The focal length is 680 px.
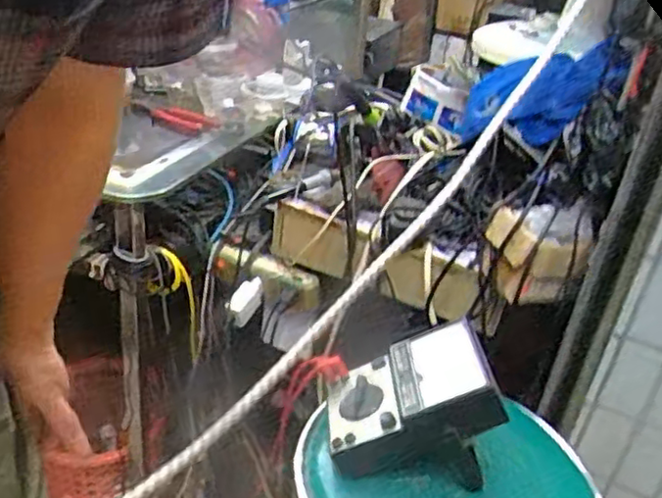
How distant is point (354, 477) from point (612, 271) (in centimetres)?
33.9

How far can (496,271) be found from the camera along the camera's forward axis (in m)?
0.81

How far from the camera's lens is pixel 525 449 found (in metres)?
0.70

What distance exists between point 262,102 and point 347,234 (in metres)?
0.34

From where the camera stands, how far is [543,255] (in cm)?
82.8

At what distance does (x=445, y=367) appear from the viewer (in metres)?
0.67

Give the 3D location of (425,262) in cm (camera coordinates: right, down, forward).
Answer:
(12.4, 1.7, 88.7)

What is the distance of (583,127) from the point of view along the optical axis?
0.74 meters

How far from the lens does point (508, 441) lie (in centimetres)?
70.4

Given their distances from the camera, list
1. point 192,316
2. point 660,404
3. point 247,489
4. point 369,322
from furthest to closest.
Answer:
point 247,489, point 192,316, point 369,322, point 660,404

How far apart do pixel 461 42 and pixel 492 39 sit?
1.41 metres

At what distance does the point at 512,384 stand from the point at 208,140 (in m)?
0.56

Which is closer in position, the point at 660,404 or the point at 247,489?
the point at 660,404

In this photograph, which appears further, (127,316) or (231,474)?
(231,474)

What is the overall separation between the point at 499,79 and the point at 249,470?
2.845 feet

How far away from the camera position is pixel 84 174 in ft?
1.70

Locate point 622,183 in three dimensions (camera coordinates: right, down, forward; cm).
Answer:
(29.9, -6.7, 69.4)

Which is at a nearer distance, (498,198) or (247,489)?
(498,198)

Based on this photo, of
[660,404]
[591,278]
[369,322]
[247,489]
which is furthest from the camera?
[247,489]

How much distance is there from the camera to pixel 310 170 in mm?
963

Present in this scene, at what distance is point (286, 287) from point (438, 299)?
0.23 m

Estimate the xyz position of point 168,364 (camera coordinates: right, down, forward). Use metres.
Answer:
(-0.251, 0.178, 1.047)

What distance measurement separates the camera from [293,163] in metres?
0.99
